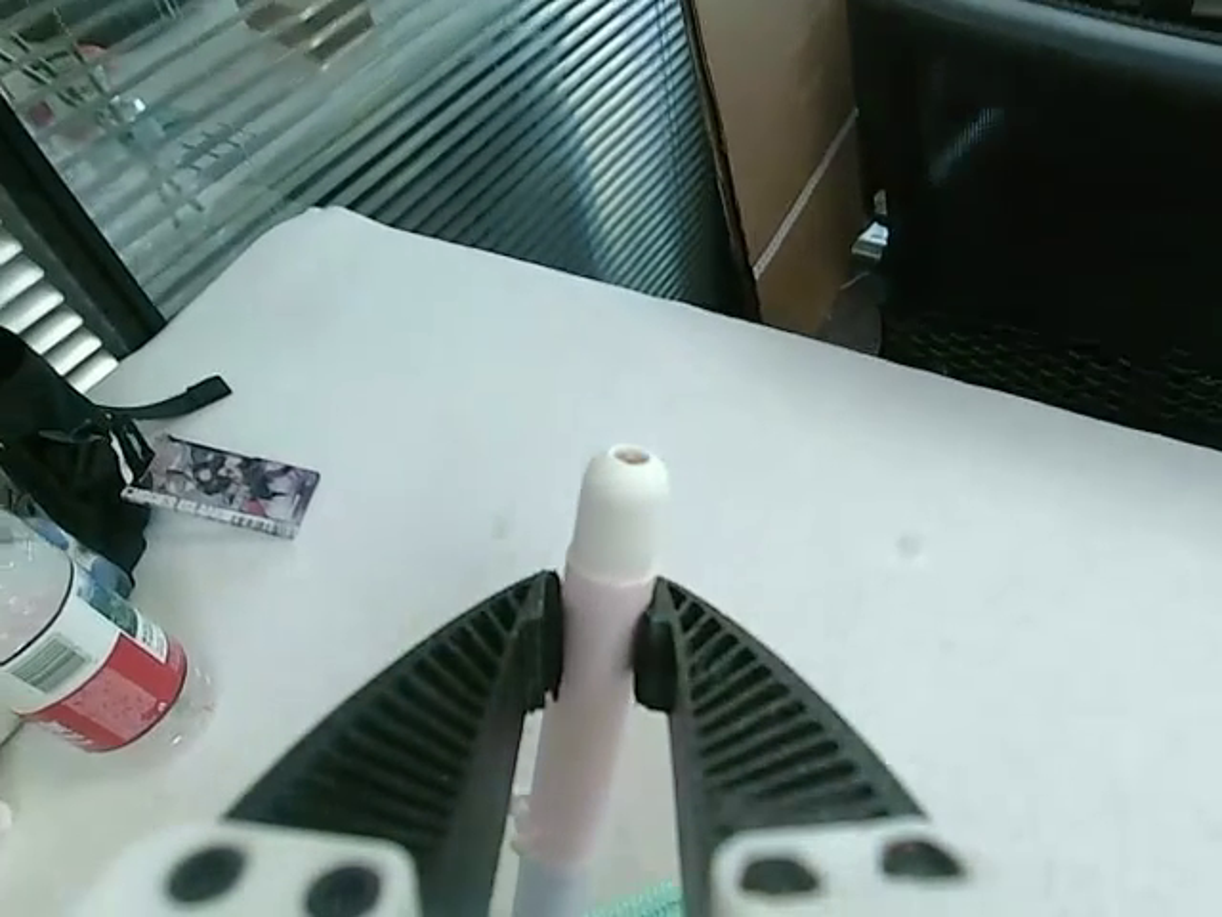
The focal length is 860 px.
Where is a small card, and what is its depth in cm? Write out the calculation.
Pixel: (231, 484)
Edge pixels: (147, 467), (309, 507)
Span in pixels = √((309 - 147)² + (507 - 467)²) = 167 px
Physical span ≈ 9.2 cm
Distance from the camera = focal length × physical span / span in pixels = 860 × 9.2 / 167 = 47.4 cm
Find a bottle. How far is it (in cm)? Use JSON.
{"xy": [77, 660], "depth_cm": 35.7}
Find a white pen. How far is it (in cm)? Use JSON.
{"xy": [615, 537], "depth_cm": 13.1}
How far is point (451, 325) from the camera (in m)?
0.587
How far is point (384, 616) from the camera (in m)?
0.455
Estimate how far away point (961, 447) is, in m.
0.456
